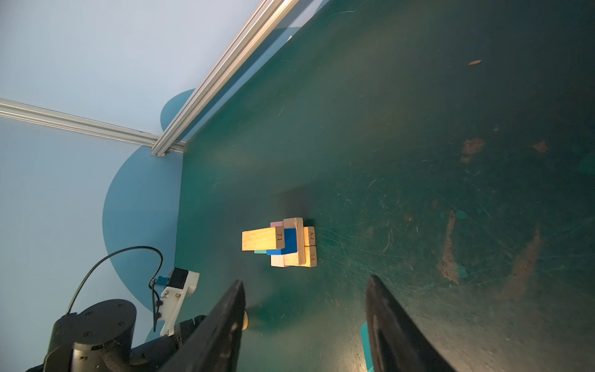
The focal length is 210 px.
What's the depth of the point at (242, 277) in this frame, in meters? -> About 0.413 m
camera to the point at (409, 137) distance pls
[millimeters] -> About 230 mm
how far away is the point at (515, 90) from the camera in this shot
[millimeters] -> About 175 mm
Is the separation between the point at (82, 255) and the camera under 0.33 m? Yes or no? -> No
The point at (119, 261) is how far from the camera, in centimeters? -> About 63.4 cm
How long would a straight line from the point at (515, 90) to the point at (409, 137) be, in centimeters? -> About 8.6 cm
